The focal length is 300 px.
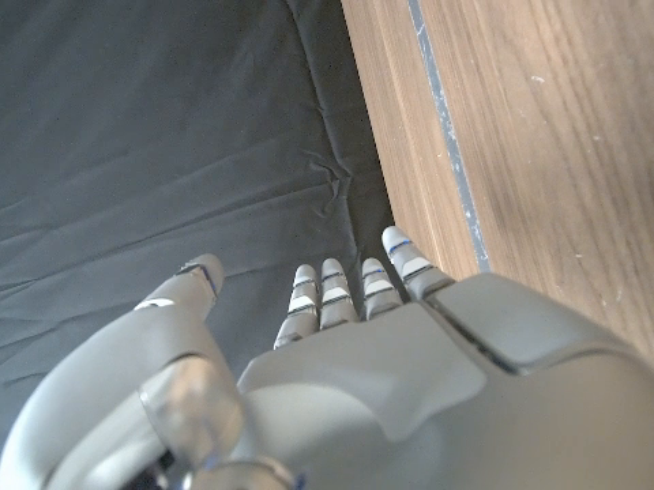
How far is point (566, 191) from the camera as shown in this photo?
0.159 meters

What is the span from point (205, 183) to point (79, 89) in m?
0.356

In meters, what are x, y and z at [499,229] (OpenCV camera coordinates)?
(0.116, -0.010, 0.224)

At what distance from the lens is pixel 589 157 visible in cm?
14.4

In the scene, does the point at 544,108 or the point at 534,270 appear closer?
the point at 544,108

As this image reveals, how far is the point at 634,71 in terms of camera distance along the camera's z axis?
0.394 ft

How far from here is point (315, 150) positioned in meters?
0.530

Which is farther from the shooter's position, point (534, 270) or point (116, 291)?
point (116, 291)

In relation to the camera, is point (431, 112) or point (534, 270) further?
point (431, 112)

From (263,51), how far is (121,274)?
1.509 feet

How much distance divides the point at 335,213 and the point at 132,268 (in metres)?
0.372

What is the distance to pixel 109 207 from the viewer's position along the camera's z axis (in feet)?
1.741

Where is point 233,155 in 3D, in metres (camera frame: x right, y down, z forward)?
(-0.170, -0.147, 0.534)

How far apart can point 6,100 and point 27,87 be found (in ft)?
0.192

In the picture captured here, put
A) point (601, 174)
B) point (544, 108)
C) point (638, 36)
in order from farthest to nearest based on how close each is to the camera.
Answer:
point (544, 108), point (601, 174), point (638, 36)

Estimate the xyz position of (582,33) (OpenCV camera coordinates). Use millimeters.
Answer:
(100, -77, 135)

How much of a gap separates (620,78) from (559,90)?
27 mm

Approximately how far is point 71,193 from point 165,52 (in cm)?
31.7

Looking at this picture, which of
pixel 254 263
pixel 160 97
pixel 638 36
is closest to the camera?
pixel 638 36

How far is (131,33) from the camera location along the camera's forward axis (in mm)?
594

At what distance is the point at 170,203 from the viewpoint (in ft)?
1.720

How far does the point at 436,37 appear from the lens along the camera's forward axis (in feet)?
0.819

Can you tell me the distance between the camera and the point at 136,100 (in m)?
0.567
